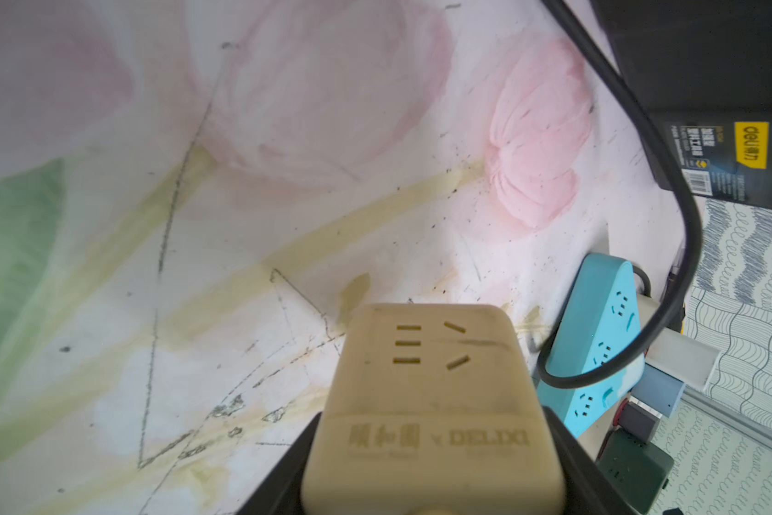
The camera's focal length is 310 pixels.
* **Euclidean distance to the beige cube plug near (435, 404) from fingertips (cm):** 3
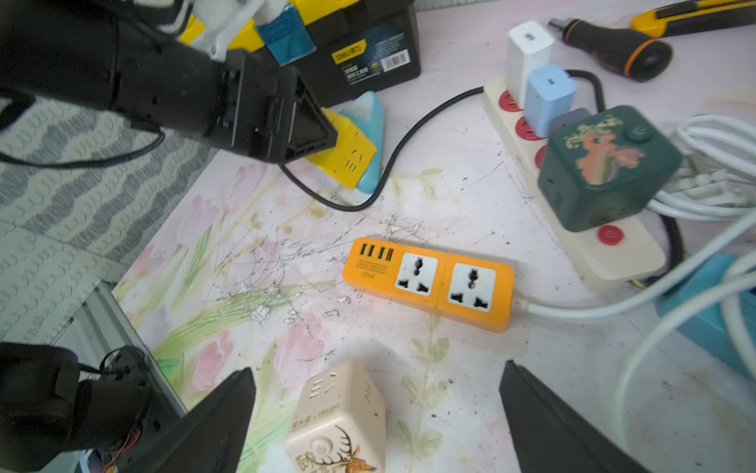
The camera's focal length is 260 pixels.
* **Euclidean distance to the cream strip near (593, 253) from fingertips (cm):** 20
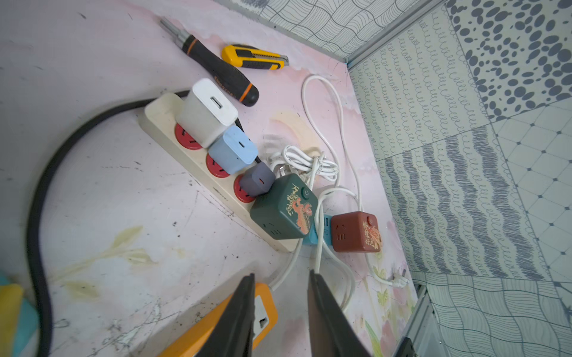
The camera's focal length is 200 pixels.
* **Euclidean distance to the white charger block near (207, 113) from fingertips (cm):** 16
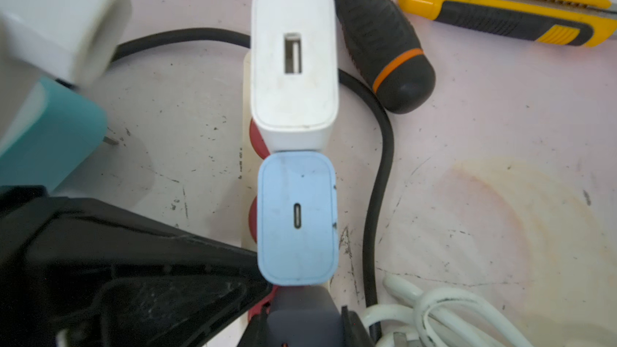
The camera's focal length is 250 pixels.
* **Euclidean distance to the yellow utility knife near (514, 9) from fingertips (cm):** 21
